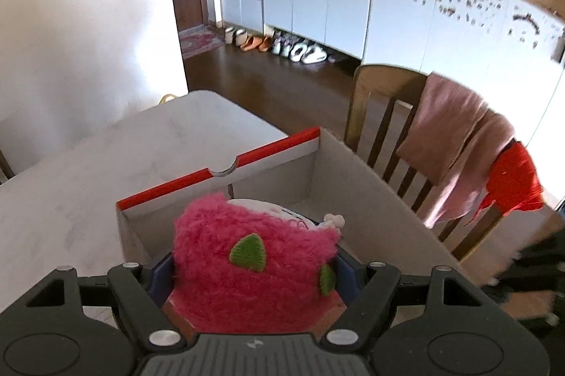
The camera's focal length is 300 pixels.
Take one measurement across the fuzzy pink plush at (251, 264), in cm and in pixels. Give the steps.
Real size ≈ 6.0 cm
Edge pixels: (175, 261), (320, 267)
Apparent size = √((320 - 175)² + (267 - 261)²) = 145 px
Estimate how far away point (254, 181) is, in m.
0.288
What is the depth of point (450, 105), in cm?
48.3
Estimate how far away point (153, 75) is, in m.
1.179
